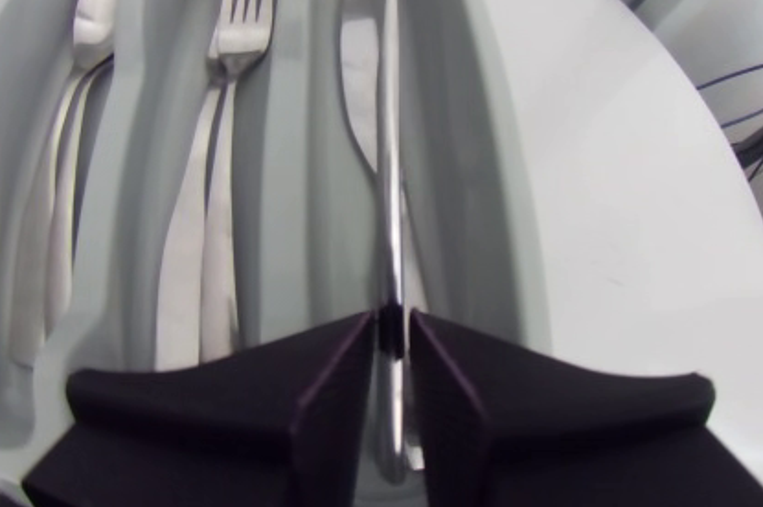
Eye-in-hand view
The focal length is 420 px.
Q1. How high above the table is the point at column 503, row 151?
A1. about 2.2 inches

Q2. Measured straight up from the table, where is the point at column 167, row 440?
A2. about 3.8 inches

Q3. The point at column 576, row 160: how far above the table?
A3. about 0.0 inches

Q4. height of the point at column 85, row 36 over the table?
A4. about 0.8 inches

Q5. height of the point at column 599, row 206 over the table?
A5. about 0.0 inches

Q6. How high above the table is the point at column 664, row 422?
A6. about 4.4 inches

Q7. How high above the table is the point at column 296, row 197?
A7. about 1.0 inches

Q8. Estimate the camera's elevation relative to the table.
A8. about 5.8 inches

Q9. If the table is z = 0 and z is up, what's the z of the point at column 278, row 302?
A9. about 1.0 inches

